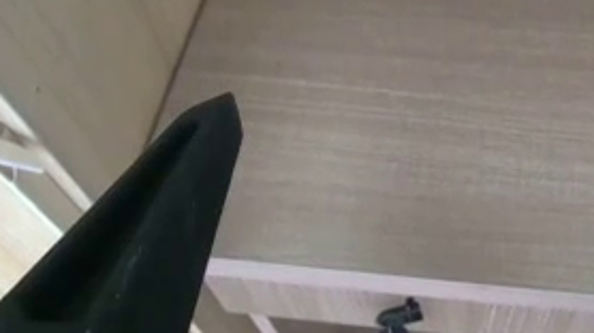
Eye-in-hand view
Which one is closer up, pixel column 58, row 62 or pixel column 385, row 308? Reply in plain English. Pixel column 58, row 62 sits closer.
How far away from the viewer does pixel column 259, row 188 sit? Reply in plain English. That's 438mm.
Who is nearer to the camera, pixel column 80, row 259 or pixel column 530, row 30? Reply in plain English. Pixel column 80, row 259, I think.
